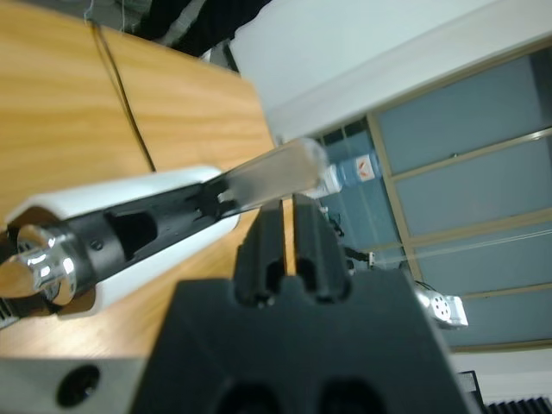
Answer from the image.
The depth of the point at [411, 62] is 1.97 m.
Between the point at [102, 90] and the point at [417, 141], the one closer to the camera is the point at [102, 90].
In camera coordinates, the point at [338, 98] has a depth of 2.25 m.
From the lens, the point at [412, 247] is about 2.60 m away.
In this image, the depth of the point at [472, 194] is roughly 2.27 m.
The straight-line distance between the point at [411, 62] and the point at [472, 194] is 1.24 m.
